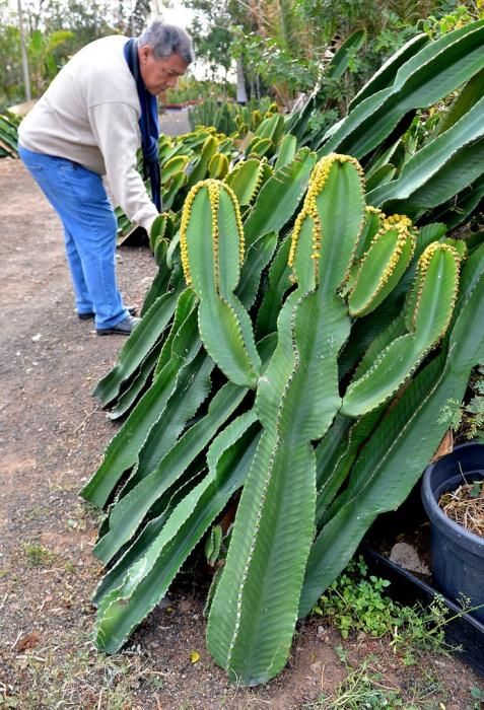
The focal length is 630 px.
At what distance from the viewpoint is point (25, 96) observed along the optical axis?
1462 centimetres

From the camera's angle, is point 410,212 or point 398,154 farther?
point 398,154

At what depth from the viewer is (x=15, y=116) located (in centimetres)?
1074

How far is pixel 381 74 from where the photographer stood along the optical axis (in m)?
2.64

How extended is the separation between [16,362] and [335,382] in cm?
233

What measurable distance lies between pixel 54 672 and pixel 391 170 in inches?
81.9

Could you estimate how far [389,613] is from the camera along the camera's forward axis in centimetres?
190

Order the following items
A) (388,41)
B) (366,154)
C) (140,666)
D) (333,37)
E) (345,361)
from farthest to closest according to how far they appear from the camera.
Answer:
(333,37)
(388,41)
(366,154)
(345,361)
(140,666)

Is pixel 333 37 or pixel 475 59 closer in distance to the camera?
pixel 475 59

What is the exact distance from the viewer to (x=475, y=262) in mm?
2104

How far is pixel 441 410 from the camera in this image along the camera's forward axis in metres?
1.90

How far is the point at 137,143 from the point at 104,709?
8.65 feet

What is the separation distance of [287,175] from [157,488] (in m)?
1.32

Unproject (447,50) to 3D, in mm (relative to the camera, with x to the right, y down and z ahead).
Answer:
(748, -1107, 2305)

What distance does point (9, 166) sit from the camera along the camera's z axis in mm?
9477

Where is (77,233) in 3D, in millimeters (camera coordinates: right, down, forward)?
(-940, -694, 3631)

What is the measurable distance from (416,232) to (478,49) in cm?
75

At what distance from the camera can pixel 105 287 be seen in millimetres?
3695

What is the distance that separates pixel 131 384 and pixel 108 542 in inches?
36.0

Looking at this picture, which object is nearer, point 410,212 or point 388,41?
point 410,212

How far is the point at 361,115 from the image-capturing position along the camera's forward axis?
8.48 ft

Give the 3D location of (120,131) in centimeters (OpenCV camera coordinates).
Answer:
(-61, -112, 318)

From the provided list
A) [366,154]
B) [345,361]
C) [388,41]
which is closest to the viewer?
[345,361]
